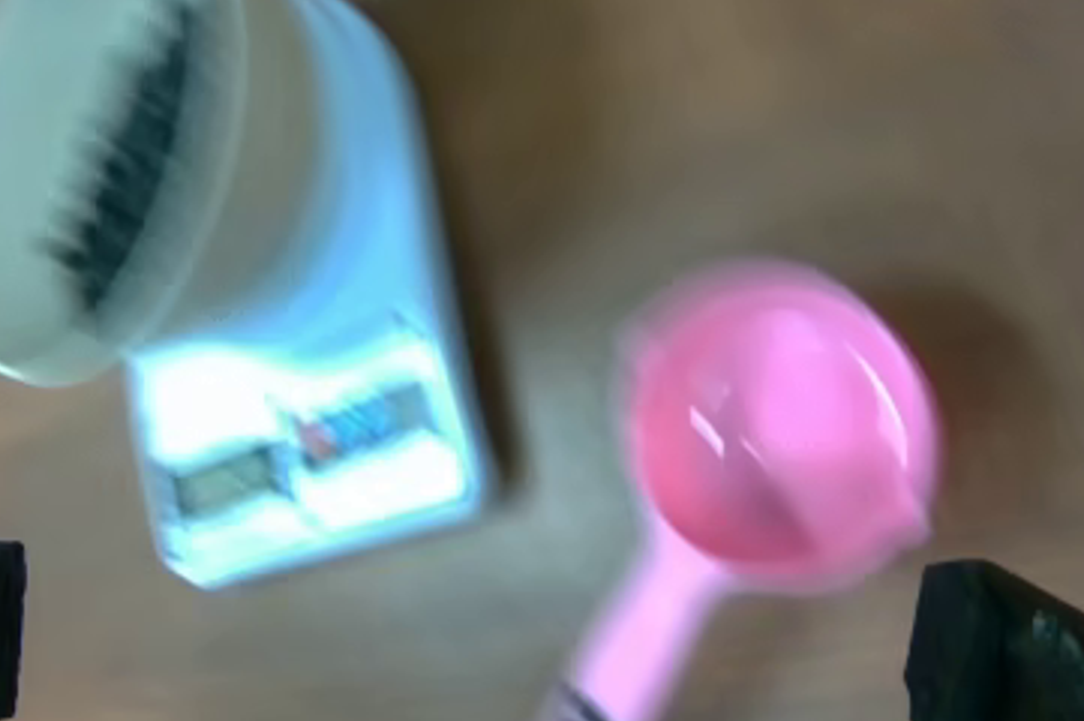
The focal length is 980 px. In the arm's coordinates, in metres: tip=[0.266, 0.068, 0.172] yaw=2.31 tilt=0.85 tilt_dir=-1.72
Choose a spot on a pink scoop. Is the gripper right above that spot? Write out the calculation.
Pink scoop: pixel (785, 440)
Spot straight below the gripper: (879, 512)
Offset right in the picture: about -0.023 m
Offset up in the picture: about 0.017 m
Picture right, in the arm's axes = (cos(yaw), sin(yaw)) = (cos(2.31), sin(2.31)) = (-0.674, 0.739)
Picture up, in the arm's axes = (-sin(yaw), cos(yaw)) = (-0.739, -0.674)
Move = offset right * picture right + offset up * picture up = -0.023 * (-0.674, 0.739) + 0.017 * (-0.739, -0.674) = (0.003, -0.028) m
New position = tip + move = (0.266, 0.068) + (0.003, -0.028) = (0.269, 0.040) m
Distance to move = sqrt(0.003^2 + (-0.028)^2) = 0.028 m
Lined up (within 0.02 m)? 0.028 >= 0.02, so no
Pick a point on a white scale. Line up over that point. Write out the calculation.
White scale: pixel (310, 446)
Spot straight below the gripper: (879, 512)
Offset right in the picture: about -0.191 m
Offset up in the picture: about 0.013 m
Picture right, in the arm's axes = (cos(yaw), sin(yaw)) = (cos(2.31), sin(2.31)) = (-0.674, 0.739)
Picture up, in the arm's axes = (-sin(yaw), cos(yaw)) = (-0.739, -0.674)
Move = offset right * picture right + offset up * picture up = -0.191 * (-0.674, 0.739) + 0.013 * (-0.739, -0.674) = (0.119, -0.150) m
New position = tip + move = (0.266, 0.068) + (0.119, -0.150) = (0.385, -0.082) m
Distance to move = sqrt(0.119^2 + (-0.150)^2) = 0.191 m
Already lined up (within 0.02 m)? 0.191 >= 0.02, so no
